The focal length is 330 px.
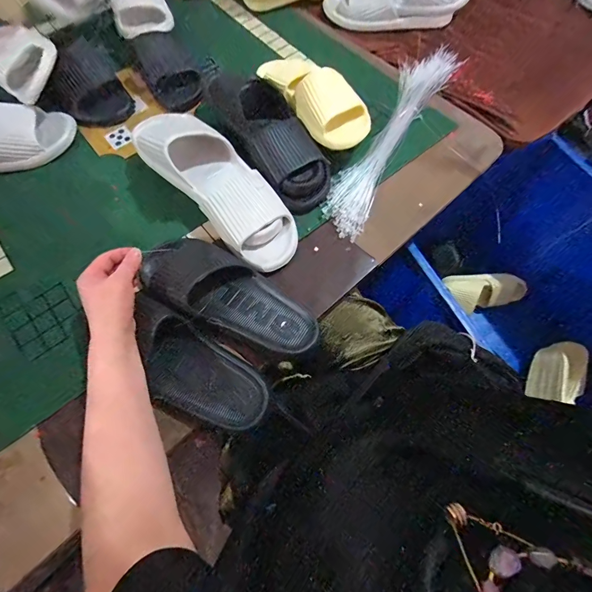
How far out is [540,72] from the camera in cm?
71.9

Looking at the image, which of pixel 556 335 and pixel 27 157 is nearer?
pixel 27 157

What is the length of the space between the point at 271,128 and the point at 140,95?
0.287 meters

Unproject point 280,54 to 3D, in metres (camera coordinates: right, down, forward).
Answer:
(-0.032, -0.504, 0.685)

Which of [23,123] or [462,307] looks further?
[462,307]

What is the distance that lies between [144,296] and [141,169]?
24.7 centimetres

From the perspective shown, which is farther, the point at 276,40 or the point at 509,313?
the point at 509,313

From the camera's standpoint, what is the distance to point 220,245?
19.52 inches

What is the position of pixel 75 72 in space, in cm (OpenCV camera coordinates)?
(-41.2, -41.7, 61.3)

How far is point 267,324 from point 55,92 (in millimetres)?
600

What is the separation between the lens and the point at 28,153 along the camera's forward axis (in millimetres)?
559

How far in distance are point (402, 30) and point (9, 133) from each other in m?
0.778

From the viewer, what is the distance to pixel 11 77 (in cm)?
54.8

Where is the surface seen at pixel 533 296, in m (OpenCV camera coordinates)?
(0.680, 0.001, 0.940)

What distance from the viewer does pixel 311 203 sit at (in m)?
0.523

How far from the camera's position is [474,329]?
1.035 metres

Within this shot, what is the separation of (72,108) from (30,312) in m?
0.399

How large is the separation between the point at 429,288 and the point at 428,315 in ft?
0.191

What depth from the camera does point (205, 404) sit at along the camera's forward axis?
405 mm

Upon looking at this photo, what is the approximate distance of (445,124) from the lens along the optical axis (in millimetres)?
581

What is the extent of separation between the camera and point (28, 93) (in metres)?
0.566

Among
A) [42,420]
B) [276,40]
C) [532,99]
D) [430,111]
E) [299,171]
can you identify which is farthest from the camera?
[532,99]

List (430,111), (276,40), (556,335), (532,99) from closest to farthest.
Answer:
(430,111) < (276,40) < (532,99) < (556,335)
